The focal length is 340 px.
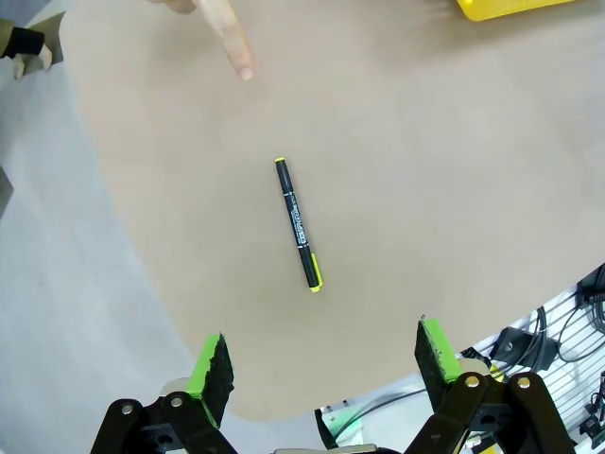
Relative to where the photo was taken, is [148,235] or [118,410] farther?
[148,235]

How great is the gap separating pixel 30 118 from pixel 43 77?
21.0cm

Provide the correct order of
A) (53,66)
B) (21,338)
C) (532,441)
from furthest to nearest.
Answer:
(21,338) → (53,66) → (532,441)

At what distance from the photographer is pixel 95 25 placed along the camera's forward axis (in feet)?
1.000

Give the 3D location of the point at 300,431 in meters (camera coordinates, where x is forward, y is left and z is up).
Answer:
(1.348, 0.003, -0.903)

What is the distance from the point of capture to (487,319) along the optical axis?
1.100 ft

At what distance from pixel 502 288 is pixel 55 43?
6.117ft

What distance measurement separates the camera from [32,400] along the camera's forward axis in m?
1.534

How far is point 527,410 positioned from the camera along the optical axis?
7.2 centimetres

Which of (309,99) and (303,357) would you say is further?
(303,357)

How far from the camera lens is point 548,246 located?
12.47 inches

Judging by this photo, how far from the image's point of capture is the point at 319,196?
0.325 meters

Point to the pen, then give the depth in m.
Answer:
[299,224], 0.323 m

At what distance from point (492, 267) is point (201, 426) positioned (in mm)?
337

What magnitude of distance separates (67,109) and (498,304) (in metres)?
1.645

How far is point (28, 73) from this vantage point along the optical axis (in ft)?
3.832

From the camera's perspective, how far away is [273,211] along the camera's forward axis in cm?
33.1

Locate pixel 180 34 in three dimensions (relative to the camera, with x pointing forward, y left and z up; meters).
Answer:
(0.304, 0.127, 0.206)
